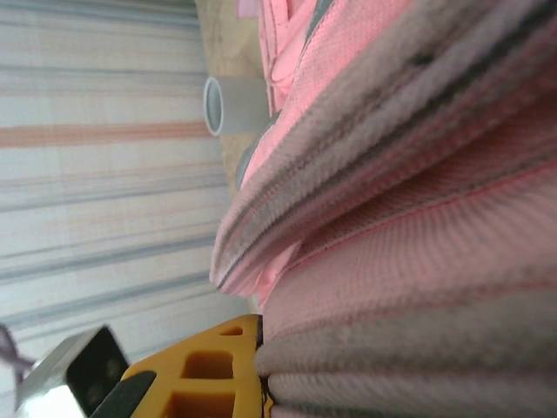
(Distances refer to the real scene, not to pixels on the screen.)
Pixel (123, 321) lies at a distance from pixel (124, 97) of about forty-one centimetres.
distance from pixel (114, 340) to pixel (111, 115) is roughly fifty-four centimetres
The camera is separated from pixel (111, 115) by sixty-three centimetres.
